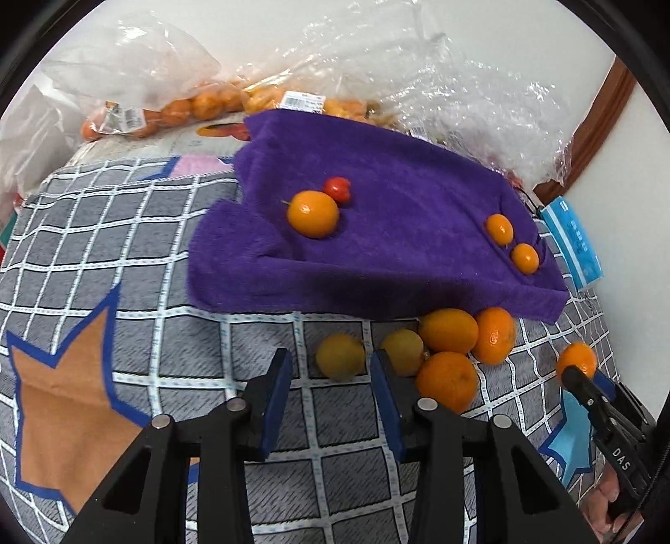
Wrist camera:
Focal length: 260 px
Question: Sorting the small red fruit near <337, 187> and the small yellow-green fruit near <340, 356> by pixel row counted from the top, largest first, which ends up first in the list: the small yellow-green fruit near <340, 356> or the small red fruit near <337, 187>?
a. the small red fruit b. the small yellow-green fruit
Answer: b.

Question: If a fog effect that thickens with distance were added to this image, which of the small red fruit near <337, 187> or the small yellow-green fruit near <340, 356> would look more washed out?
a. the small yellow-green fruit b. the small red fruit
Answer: b.

